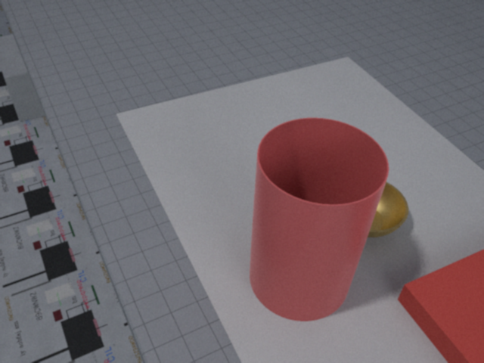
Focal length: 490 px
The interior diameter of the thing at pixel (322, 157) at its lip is 9.9 cm.
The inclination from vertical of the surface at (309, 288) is 1°.
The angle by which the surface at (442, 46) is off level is 0°.
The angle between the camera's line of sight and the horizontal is 44°.
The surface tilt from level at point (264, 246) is 90°.
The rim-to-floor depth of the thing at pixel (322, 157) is 15.5 cm.
